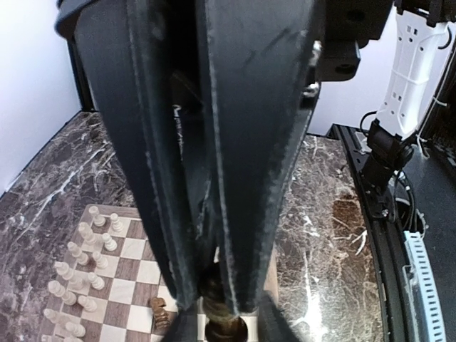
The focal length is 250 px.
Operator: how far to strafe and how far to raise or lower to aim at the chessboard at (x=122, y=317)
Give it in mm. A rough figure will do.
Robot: 116 mm to the left, 157 mm down.
